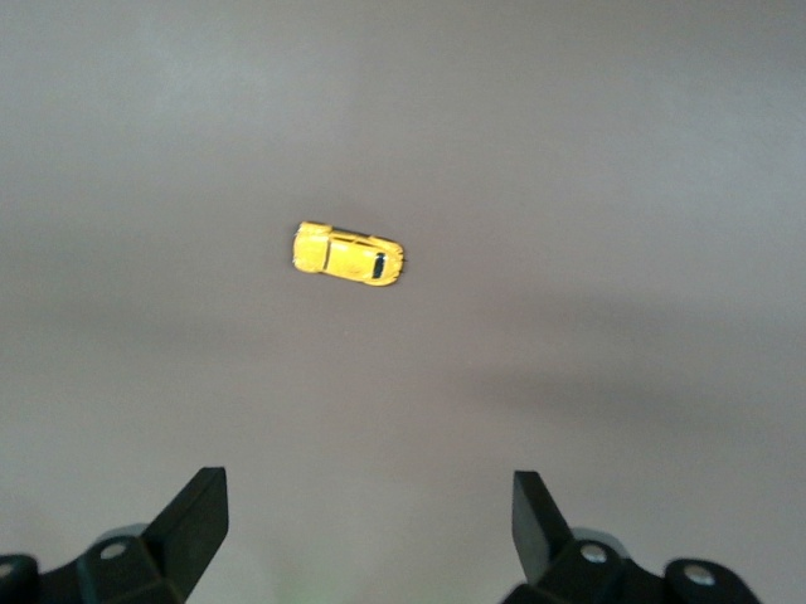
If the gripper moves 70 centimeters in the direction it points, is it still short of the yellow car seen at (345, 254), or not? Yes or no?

no

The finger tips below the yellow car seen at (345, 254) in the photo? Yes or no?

yes

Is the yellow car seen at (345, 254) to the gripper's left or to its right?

left

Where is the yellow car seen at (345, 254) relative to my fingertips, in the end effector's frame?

left by 4.3 centimeters / up by 7.1 centimeters / forward by 30.2 centimeters

